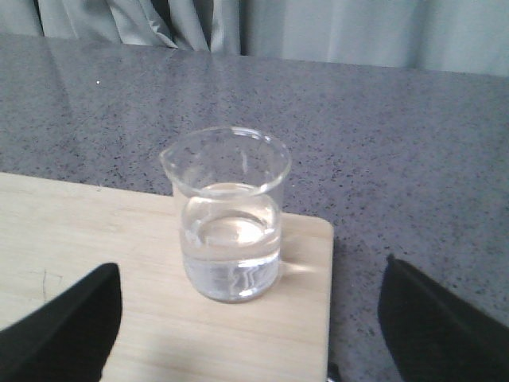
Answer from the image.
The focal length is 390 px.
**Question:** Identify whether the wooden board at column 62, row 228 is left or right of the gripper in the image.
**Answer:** left

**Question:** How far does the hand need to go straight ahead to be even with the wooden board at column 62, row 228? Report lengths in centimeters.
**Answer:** 8.5

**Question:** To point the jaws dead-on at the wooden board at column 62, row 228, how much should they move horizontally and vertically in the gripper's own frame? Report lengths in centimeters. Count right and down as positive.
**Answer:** -10.0, 2.3

